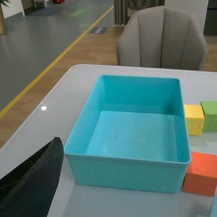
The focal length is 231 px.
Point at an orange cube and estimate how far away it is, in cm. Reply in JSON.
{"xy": [201, 172], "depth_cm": 42.5}
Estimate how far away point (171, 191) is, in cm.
44.8
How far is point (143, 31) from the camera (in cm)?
102.3
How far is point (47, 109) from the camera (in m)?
0.718
